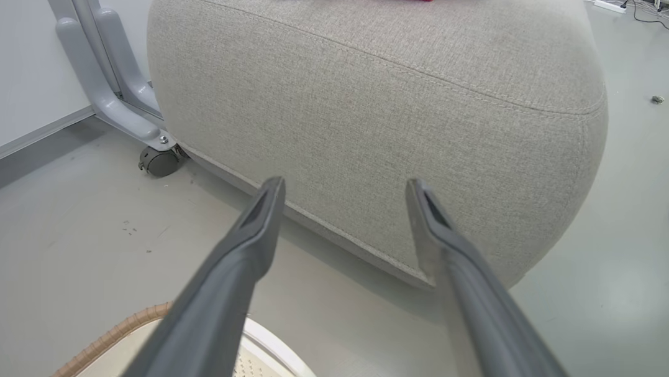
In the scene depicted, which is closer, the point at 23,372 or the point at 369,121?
the point at 369,121

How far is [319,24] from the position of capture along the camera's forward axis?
283 mm

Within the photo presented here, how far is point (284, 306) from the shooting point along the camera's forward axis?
0.43m

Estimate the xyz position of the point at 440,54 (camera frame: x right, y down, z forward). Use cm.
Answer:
(9.0, -11.5, 25.3)

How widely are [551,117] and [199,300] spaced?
0.27 meters

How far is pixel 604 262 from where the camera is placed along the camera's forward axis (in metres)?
0.53

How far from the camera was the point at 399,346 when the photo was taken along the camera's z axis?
414 millimetres

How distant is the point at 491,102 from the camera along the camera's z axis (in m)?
0.24

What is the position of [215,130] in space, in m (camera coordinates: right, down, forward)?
(-0.154, -0.075, 0.392)

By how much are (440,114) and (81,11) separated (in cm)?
62.5

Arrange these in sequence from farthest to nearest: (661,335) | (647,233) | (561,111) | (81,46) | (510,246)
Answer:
(647,233) → (81,46) → (661,335) → (510,246) → (561,111)

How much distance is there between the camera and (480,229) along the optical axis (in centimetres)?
27.8

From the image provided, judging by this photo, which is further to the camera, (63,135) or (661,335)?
(63,135)

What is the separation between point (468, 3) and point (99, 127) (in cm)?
72.9

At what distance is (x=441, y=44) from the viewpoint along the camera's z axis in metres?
0.26

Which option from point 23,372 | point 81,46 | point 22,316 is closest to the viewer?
point 23,372

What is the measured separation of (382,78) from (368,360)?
344 mm

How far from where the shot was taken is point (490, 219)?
269mm

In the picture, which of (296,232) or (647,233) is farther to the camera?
(647,233)

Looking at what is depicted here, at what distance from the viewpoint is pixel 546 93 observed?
9.19 inches

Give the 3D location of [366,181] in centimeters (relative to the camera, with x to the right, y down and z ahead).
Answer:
(3.3, -0.7, 30.5)

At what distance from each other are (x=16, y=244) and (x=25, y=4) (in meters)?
0.37

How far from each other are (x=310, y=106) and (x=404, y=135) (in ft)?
0.31
